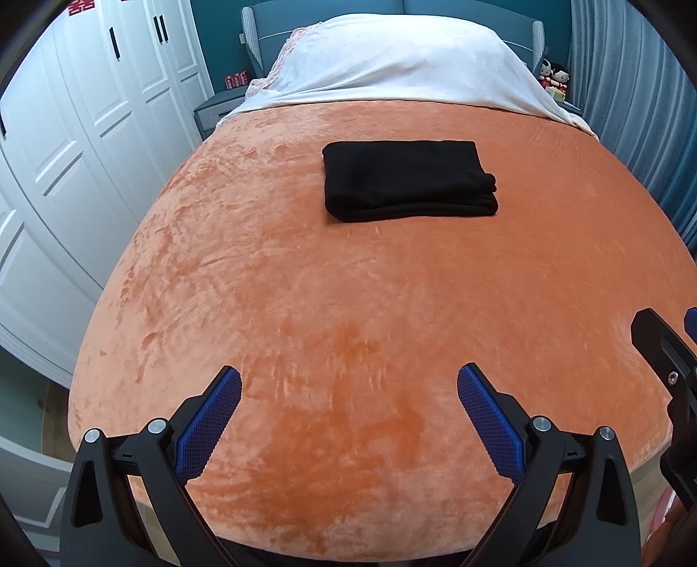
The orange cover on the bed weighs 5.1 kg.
Prompt: distance from the spot seen at <407, 179> to the surface at <390, 150>? Reply in plain English.
Response: They're about 9.6cm apart.

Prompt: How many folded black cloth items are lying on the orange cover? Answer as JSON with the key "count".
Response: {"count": 1}

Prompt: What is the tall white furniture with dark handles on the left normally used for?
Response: Storing clothes and belongings

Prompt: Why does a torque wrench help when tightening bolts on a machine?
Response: It lets you tighten each bolt to a set torque, so it is neither too loose nor too tight.

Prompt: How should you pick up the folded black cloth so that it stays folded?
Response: Grip all its layers together and lift gently

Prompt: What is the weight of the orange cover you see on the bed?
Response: The orange cover weighs 5.1 kg.

